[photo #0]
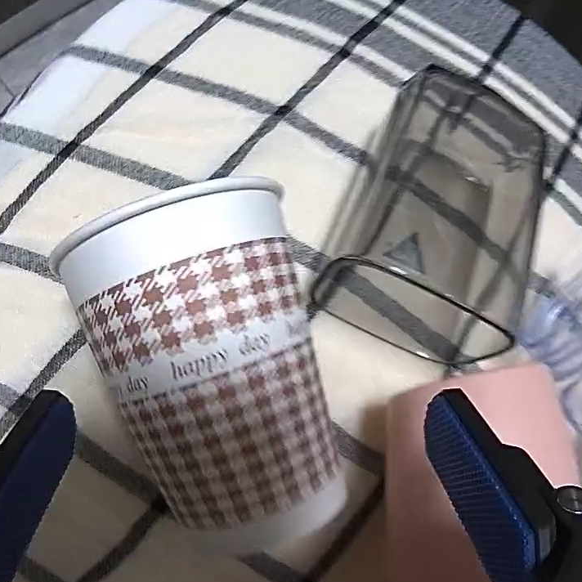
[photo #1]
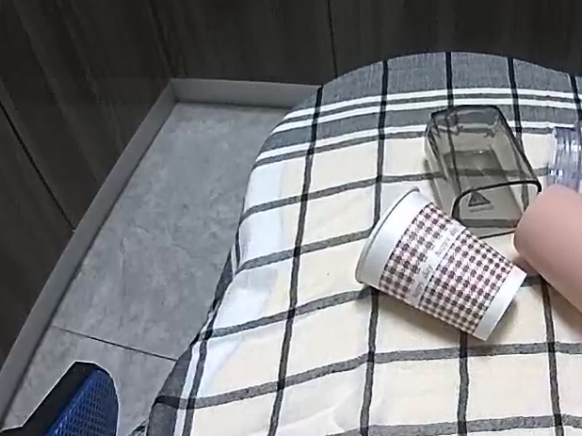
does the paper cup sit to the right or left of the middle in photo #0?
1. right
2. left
2.
